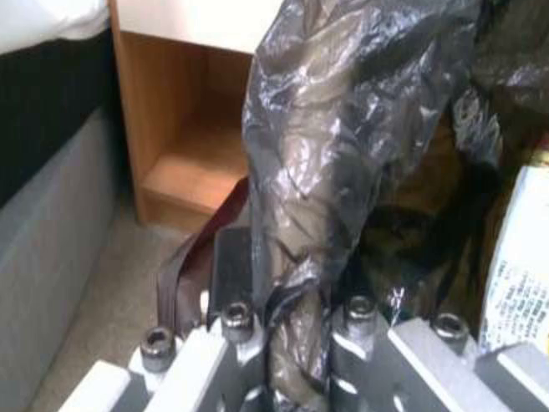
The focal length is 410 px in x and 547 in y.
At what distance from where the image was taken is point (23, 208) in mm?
426

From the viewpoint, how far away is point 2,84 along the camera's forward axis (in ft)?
1.295

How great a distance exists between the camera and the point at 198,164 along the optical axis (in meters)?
0.736

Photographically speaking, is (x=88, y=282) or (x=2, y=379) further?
(x=88, y=282)

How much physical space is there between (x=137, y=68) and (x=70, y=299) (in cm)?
28.4

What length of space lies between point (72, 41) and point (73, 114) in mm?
69

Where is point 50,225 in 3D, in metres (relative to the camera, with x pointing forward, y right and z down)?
(0.455, -0.263, 0.017)

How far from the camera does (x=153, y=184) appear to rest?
702 millimetres

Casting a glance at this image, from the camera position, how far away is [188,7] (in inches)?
20.16

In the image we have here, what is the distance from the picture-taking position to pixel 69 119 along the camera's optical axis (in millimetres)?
505

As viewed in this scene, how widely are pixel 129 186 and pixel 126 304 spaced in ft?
0.675

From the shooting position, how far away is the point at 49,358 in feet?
1.578

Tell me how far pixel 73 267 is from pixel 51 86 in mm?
175

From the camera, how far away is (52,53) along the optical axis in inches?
18.30

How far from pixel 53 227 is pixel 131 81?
0.229 meters

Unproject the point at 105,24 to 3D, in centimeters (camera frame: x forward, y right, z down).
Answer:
(55.7, -24.0, -19.4)

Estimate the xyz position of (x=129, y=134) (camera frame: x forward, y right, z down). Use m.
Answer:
(0.637, -0.235, -0.087)

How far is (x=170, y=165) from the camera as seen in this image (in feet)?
2.390

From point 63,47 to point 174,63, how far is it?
26.7 cm
